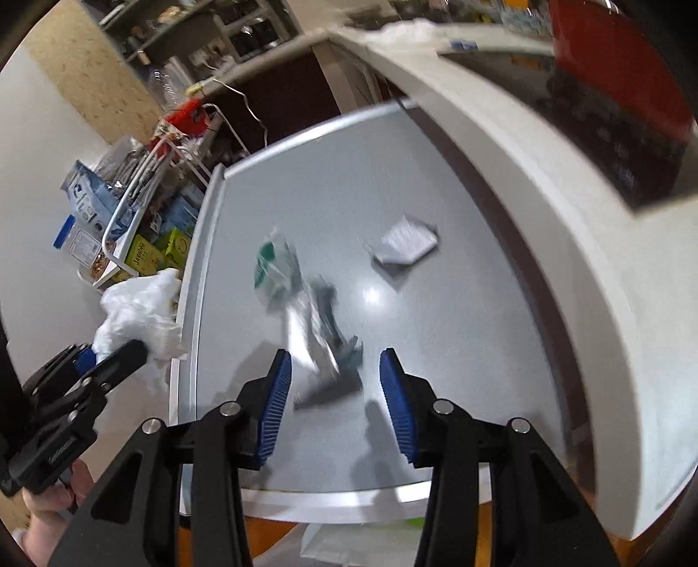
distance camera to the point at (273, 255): 25.2 cm
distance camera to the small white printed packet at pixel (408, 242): 24.4 cm
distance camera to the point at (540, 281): 18.4 cm
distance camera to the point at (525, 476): 4.3 cm
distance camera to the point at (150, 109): 82.1 cm
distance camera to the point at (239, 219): 37.2 cm
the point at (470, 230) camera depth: 23.2 cm
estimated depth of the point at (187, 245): 70.6 cm
